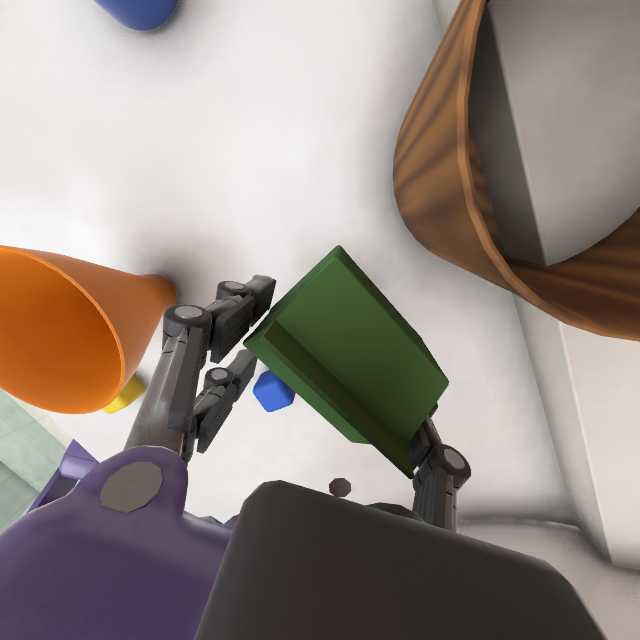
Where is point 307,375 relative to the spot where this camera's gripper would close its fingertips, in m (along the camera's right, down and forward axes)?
(-0.006, -0.009, -0.071)

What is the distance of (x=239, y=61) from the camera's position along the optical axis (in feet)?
0.586

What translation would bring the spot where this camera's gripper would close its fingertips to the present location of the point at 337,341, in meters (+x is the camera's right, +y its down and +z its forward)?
(0.005, -0.019, -0.056)

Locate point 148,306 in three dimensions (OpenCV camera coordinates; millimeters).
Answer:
(-130, -10, 188)

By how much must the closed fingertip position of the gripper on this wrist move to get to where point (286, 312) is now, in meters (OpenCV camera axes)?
(-0.014, -0.030, -0.062)

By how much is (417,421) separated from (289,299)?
0.248 ft

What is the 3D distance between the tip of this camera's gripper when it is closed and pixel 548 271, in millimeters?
154

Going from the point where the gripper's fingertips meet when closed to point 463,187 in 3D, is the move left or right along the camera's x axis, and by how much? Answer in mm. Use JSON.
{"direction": "right", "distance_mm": 41}

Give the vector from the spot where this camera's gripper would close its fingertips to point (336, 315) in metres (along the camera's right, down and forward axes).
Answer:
(0.004, -0.029, -0.056)

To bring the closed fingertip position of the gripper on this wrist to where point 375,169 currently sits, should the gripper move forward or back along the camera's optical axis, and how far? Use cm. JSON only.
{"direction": "forward", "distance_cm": 4.4}

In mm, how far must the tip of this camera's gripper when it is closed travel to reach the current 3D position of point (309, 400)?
34

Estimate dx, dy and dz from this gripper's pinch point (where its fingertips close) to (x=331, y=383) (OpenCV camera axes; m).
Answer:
(0.002, -0.004, -0.062)

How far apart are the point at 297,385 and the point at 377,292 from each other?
6.0 centimetres

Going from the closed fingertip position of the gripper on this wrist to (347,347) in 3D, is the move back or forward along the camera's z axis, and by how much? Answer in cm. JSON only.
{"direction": "back", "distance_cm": 5.5}

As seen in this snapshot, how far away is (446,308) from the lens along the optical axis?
0.760 feet

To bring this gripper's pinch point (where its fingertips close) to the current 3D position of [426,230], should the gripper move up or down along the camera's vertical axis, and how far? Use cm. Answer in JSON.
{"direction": "up", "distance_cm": 8.0}

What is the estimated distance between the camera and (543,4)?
0.121 meters

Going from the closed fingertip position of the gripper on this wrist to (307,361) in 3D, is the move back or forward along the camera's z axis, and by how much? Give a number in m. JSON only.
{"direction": "back", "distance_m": 0.065}

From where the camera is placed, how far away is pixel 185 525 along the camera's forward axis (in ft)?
0.117

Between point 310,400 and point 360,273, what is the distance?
0.221 feet
